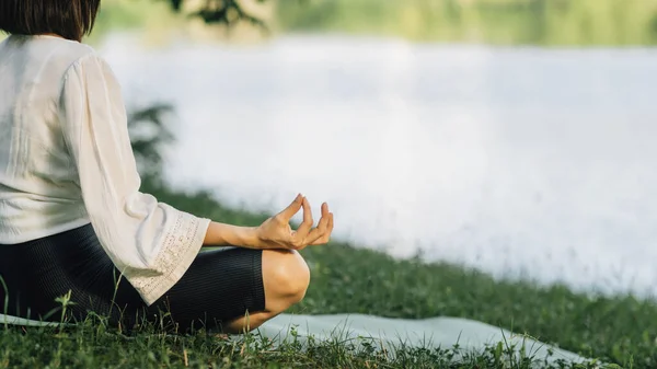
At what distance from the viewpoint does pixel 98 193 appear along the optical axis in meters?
2.41

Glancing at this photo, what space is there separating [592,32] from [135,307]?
91.0ft

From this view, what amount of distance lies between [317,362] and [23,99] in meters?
1.08

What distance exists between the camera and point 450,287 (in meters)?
5.25

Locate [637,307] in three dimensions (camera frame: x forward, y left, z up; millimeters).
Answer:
(5645, -1828, -725)

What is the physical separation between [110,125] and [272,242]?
52cm

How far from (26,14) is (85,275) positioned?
0.71 meters

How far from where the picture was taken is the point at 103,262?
261 centimetres

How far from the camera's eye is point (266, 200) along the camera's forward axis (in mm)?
9297

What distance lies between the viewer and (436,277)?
18.1ft

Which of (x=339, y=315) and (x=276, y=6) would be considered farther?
(x=276, y=6)

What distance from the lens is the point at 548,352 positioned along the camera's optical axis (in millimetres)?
3338

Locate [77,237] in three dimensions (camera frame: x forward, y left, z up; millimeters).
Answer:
(2590, 681, -143)

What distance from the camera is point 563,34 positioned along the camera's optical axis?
1138 inches

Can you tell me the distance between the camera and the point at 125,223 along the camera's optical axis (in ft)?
7.97

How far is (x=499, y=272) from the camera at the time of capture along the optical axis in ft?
22.7

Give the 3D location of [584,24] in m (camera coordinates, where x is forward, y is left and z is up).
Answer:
(28.72, -7.69, 4.81)

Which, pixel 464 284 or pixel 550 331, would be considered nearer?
pixel 550 331

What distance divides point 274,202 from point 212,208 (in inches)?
75.0

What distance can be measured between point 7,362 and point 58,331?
28 cm

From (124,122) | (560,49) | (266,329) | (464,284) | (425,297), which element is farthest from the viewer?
(560,49)

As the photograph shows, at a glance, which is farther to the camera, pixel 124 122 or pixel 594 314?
pixel 594 314

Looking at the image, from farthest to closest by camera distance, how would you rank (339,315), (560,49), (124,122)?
(560,49)
(339,315)
(124,122)
